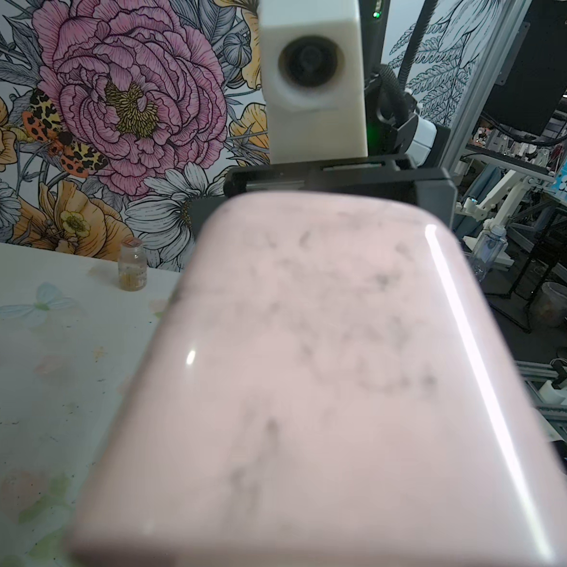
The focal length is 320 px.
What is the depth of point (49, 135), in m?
0.644
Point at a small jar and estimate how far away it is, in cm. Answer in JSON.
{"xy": [132, 261], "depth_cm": 63.8}
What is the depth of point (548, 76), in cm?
70.5
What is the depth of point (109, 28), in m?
0.570
